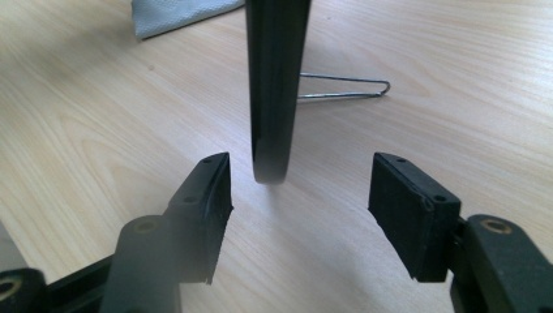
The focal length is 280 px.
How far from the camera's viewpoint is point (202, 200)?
73mm

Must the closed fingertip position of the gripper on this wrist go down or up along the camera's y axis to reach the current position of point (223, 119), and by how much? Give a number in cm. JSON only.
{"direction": "up", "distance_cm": 3.3}

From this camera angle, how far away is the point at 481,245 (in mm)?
60

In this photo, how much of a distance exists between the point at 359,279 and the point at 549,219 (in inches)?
3.92

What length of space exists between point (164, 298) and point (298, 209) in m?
0.12

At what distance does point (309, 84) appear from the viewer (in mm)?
211

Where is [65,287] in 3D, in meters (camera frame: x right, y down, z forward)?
(-0.046, 0.029, 0.061)

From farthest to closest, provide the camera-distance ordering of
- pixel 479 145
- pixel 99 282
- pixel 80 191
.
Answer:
1. pixel 80 191
2. pixel 479 145
3. pixel 99 282

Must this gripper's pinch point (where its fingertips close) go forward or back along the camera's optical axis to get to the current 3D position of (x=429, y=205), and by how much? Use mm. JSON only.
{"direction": "back", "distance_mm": 41}

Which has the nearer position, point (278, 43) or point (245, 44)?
point (278, 43)

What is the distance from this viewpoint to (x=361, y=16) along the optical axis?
0.799ft

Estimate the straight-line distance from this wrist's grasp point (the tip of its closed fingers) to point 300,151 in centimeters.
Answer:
7.0

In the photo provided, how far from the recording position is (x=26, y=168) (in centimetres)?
20.7

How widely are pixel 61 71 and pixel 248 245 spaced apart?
25.2 cm

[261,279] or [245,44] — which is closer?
[261,279]

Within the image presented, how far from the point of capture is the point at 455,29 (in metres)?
0.22

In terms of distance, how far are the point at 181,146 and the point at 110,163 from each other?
0.05m

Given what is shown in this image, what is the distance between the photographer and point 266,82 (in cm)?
8.2

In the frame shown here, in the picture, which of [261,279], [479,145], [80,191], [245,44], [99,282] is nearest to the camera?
[99,282]

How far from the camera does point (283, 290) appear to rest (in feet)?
0.46

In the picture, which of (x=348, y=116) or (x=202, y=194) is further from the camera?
(x=348, y=116)

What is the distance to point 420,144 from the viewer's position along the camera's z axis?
172 mm

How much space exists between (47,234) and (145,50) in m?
0.17

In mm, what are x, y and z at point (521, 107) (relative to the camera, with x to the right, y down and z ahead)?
(153, -30, 175)

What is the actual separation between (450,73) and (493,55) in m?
0.04

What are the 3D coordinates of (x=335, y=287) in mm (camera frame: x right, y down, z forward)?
(29, 64, 138)

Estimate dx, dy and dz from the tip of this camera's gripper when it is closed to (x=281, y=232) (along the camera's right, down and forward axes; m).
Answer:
(-0.006, 0.036, 0.043)
